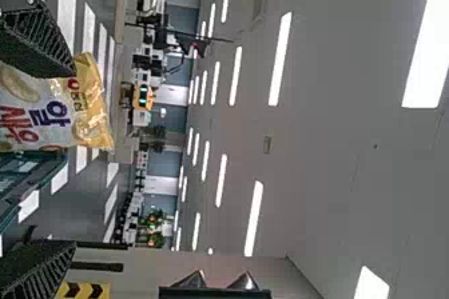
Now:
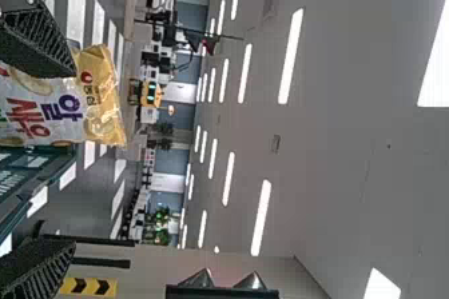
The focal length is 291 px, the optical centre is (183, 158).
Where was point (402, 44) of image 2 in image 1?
[387, 47]
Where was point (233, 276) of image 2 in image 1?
[226, 277]
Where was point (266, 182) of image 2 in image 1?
[258, 183]
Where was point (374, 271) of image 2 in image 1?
[365, 270]
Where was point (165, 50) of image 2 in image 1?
[156, 52]
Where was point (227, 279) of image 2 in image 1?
[221, 280]
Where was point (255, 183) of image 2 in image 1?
[248, 185]
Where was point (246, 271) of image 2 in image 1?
[239, 272]
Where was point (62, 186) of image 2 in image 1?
[53, 190]
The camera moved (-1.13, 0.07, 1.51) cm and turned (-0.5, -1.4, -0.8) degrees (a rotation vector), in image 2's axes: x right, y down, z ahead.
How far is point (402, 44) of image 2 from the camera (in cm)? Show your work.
Match in image 1: (387, 47)
Lens distortion: small
Corrected for the turn = (387, 47) rotated by (0.5, 1.4, 0.8) degrees = (400, 45)
Parallax in x = 400 − 402 = -2 px, too small to triangulate
Depth by eye ≈ 207.4 cm
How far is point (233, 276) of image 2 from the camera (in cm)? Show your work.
Match in image 1: (226, 277)
Lens distortion: small
Corrected for the turn = (226, 277) rotated by (0.5, 1.4, 0.8) degrees = (231, 275)
Parallax in x = 231 − 233 = -2 px, too small to triangulate
Depth by eye ≈ 278.7 cm
